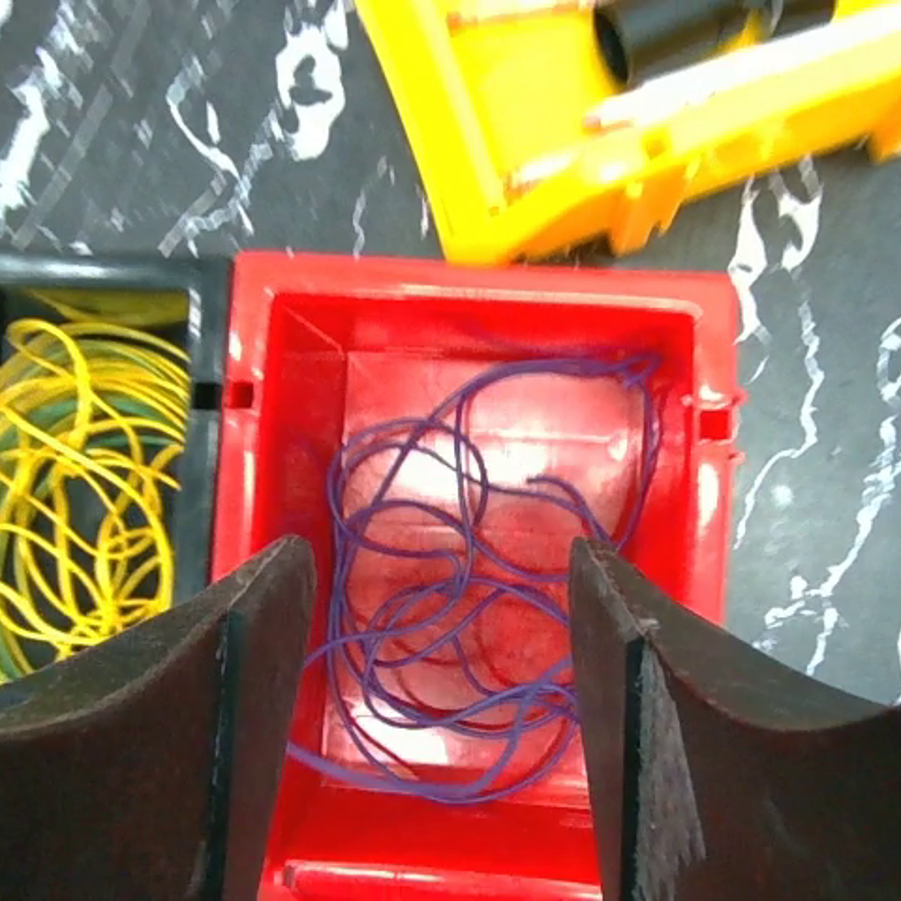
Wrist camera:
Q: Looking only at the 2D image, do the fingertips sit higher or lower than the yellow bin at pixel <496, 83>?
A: Lower
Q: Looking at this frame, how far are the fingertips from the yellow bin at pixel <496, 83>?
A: About 187 millimetres
